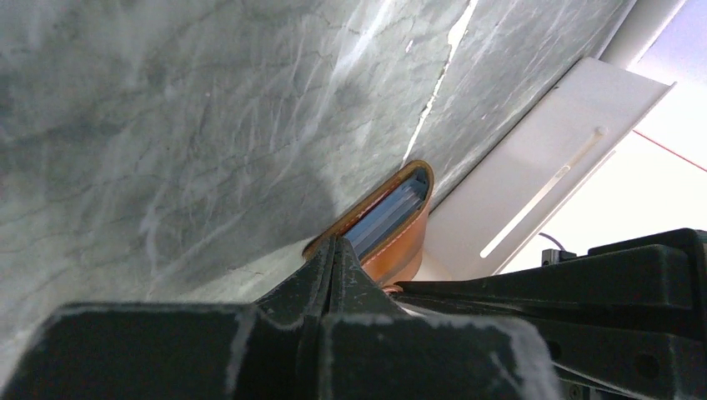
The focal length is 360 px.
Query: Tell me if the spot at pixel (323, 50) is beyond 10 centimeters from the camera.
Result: No.
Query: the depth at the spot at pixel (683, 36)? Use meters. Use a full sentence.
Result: The spot at pixel (683, 36) has a depth from the camera of 0.531 meters.
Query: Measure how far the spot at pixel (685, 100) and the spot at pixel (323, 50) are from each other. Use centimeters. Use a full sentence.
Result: The vector from the spot at pixel (685, 100) to the spot at pixel (323, 50) has a length of 64.9 centimeters.
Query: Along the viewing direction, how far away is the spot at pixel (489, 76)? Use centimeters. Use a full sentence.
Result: The estimated depth of the spot at pixel (489, 76) from the camera is 16.7 centimeters.
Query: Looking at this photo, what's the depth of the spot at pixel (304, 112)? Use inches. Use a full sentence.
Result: The spot at pixel (304, 112) sits 3.8 inches from the camera.
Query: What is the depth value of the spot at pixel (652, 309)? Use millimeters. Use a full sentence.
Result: The spot at pixel (652, 309) sits 124 millimeters from the camera.
